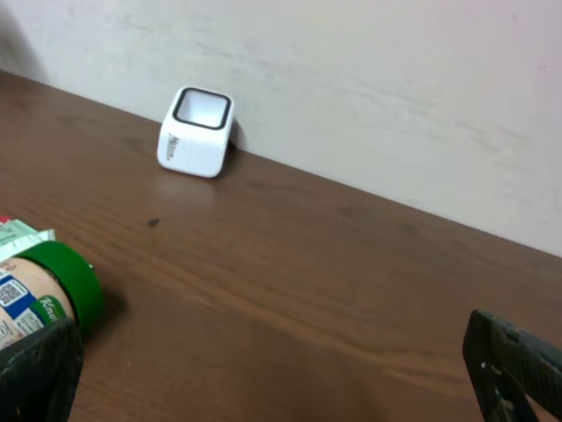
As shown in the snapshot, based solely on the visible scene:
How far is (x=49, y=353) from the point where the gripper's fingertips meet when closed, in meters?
0.049

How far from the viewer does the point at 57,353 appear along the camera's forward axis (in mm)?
84

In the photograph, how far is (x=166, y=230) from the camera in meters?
0.390

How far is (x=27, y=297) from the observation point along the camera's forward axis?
0.208 m

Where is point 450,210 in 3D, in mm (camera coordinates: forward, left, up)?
(595, -261, 1)

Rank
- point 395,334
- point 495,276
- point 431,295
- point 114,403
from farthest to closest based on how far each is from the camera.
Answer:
1. point 495,276
2. point 431,295
3. point 395,334
4. point 114,403

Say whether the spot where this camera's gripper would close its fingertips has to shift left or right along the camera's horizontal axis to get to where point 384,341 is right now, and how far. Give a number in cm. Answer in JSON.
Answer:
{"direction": "right", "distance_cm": 9.5}

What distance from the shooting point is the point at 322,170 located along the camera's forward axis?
605 millimetres

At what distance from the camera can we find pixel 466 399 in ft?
1.016

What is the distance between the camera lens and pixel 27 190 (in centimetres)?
38.5

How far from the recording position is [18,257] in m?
0.228

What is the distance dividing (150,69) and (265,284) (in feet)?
1.345

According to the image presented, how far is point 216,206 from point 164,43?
28.5cm

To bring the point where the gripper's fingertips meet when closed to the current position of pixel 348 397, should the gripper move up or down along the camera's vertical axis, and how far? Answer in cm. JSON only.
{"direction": "down", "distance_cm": 10.3}

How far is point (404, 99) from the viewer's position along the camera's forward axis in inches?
21.02

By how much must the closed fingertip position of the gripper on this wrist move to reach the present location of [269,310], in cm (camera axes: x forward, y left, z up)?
(24.0, 0.6, -5.3)

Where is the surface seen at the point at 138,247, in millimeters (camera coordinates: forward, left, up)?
(357, 136, -35)

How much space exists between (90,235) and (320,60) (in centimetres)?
37.6

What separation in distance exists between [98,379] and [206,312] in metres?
0.095

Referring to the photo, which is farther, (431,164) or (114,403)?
(431,164)

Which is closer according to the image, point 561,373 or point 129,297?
point 561,373

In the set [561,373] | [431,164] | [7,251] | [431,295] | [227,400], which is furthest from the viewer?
[431,164]

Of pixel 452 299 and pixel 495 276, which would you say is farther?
pixel 495 276

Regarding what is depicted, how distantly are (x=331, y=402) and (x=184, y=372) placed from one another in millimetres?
108

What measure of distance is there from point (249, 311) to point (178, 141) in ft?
0.803

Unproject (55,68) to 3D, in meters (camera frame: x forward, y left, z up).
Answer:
(0.611, 0.375, 0.237)

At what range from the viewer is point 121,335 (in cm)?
27.3
